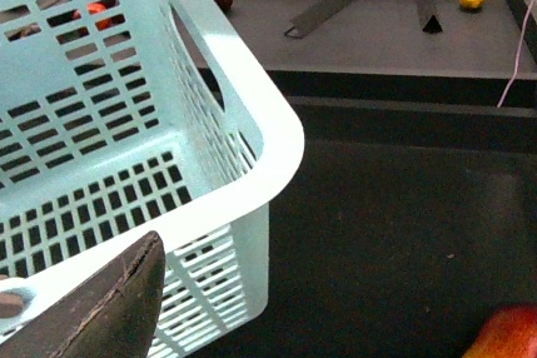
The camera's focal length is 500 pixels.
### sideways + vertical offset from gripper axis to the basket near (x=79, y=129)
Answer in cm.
left by 23; down by 14

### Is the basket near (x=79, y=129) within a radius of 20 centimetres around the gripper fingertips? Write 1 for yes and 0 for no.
0

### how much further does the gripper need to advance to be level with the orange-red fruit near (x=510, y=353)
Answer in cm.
22

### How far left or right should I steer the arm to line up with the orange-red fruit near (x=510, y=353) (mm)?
right by 157

